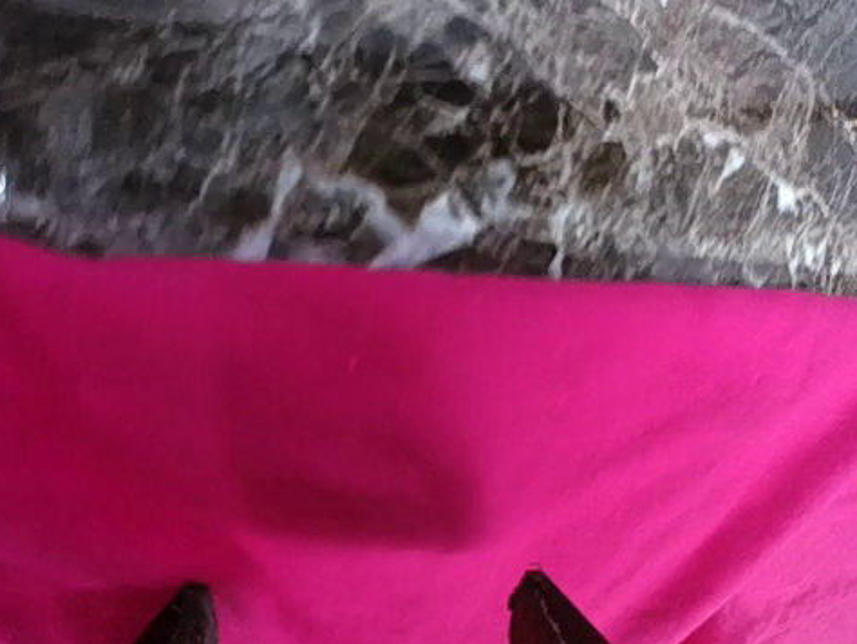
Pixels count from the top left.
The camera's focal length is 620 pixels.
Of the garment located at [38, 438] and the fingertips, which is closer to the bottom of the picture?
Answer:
The fingertips
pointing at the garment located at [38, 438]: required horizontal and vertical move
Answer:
5.1cm left and 2.9cm up
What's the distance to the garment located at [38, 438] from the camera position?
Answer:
About 8.7cm
